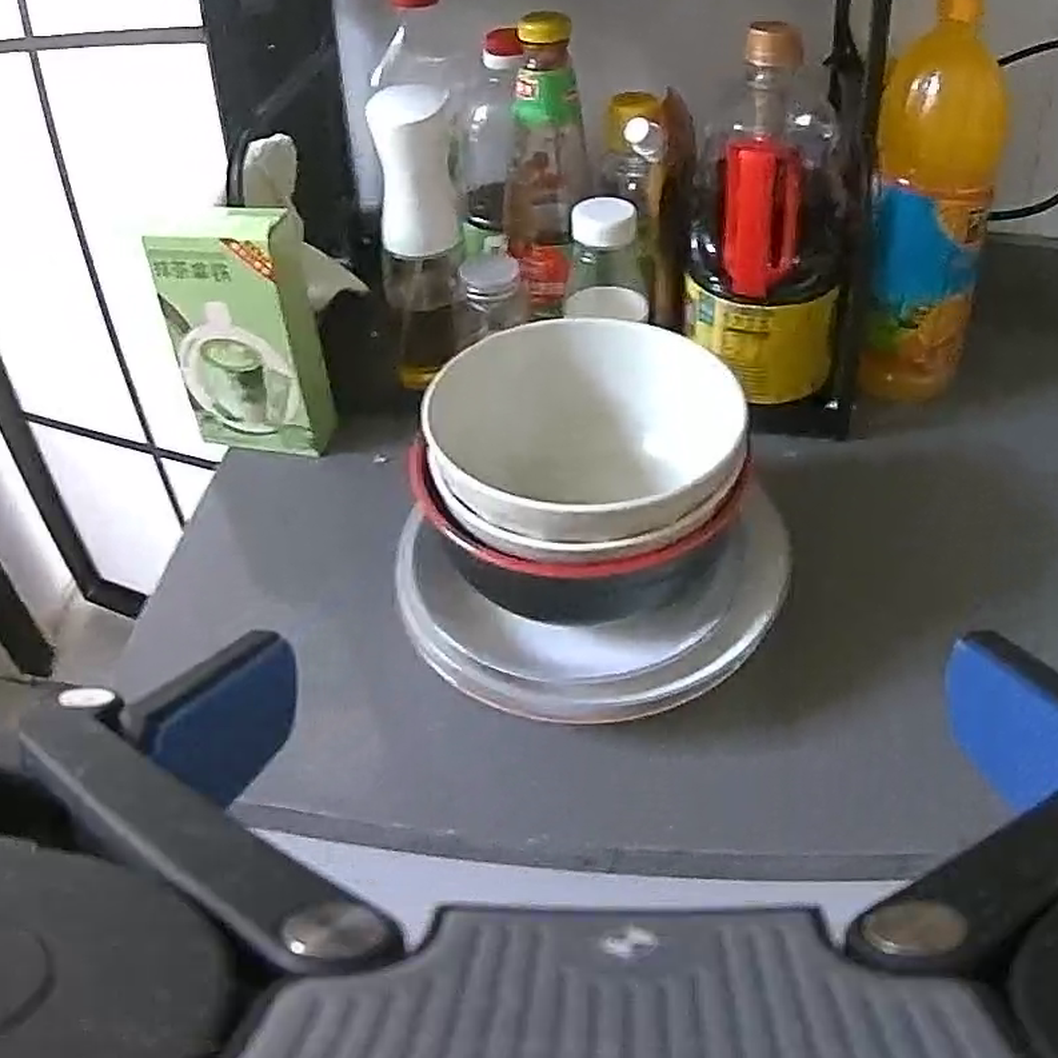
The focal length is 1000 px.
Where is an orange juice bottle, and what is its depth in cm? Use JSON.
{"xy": [945, 100], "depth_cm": 56.9}
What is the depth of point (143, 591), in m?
1.45
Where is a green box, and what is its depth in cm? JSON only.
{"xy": [226, 268], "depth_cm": 57.9}
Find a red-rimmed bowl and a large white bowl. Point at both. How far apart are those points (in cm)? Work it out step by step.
Red-rimmed bowl: at (574, 594), depth ~ 47.1 cm
Large white bowl: at (567, 431), depth ~ 56.4 cm
Gap across the image ~ 7.6 cm
Depth gap = 56.4 - 47.1 = 9.3 cm
Total distance = sqrt(gap across the image**2 + depth gap**2) = sqrt(7.6**2 + 9.3**2) = 12.0 cm
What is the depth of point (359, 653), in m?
0.54
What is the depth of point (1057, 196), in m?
0.78
